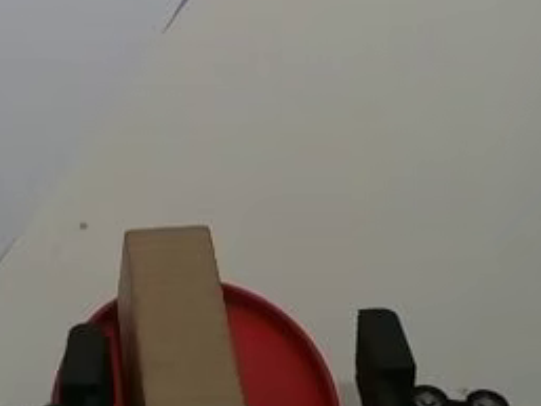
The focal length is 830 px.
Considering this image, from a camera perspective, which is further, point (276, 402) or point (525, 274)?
point (525, 274)

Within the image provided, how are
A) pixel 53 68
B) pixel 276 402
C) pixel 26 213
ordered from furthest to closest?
pixel 53 68
pixel 26 213
pixel 276 402

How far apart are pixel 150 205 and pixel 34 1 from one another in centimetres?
8.3

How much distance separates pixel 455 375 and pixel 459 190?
61 mm

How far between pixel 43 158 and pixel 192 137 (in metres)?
0.044

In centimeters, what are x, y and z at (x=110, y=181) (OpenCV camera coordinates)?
(-4.5, -0.6, 22.9)

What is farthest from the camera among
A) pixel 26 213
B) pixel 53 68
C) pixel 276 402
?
pixel 53 68

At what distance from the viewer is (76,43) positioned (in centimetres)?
25.2

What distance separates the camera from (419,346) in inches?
8.92

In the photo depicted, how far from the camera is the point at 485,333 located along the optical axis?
0.234 m

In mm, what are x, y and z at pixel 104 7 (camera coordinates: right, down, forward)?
(-54, -64, 263)

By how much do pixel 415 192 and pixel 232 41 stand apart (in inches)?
3.02

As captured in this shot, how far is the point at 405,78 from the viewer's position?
279 mm

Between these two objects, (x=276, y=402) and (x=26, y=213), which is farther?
(x=26, y=213)

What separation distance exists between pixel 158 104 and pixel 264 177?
1.54 inches

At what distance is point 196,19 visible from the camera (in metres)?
0.270

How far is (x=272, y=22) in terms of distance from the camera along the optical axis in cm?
27.9

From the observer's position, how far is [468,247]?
248 mm

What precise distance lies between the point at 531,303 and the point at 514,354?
0.018m

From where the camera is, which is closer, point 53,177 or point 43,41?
point 53,177

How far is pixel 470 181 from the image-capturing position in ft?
0.858

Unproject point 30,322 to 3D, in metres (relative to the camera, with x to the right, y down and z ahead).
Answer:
(-0.059, 0.029, 0.203)

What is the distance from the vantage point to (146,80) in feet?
0.823
